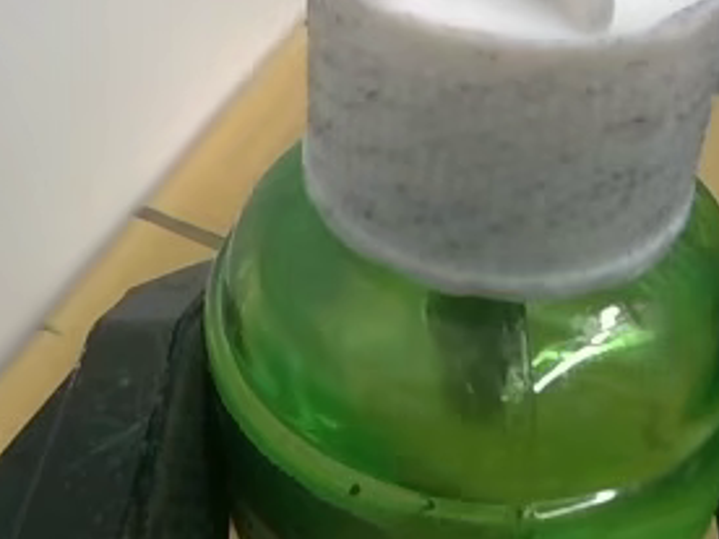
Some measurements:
Query: How much farther from the camera is point (42, 308) than point (102, 430)?
A. 14 centimetres B. 108 centimetres C. 55 centimetres D. 28 centimetres
Result: D.
Query: What depth does the camera see point (613, 285) at?
A. 6 centimetres B. 3 centimetres C. 4 centimetres D. 2 centimetres
Result: A.
Query: Say how far the green bottle located at (483, 454) is from point (115, 493).
A. 2 centimetres B. 4 centimetres
Result: A.
Query: distance camera the green bottle located at (483, 454)
A. 6 centimetres B. 3 centimetres
Result: A.
Query: Please tell me the depth of point (355, 417) as seen from the camera.
A. 14 centimetres B. 6 centimetres
Result: B.
Query: Range to point (626, 415)?
A. 3 centimetres B. 13 centimetres C. 6 centimetres
Result: C.
Query: What's the depth to point (115, 493)?
A. 9 centimetres B. 14 centimetres C. 6 centimetres D. 4 centimetres
Result: C.
